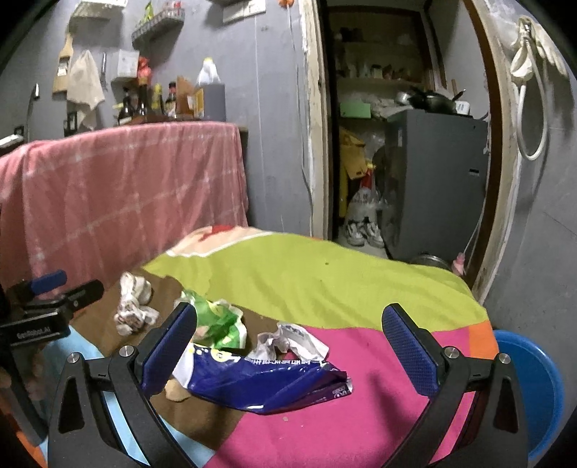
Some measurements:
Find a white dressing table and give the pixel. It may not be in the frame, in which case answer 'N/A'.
N/A
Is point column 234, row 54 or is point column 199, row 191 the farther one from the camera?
point column 234, row 54
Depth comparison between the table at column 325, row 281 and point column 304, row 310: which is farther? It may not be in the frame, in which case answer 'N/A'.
table at column 325, row 281
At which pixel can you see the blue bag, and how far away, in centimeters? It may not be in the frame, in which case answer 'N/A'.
column 260, row 382, 13.1 cm
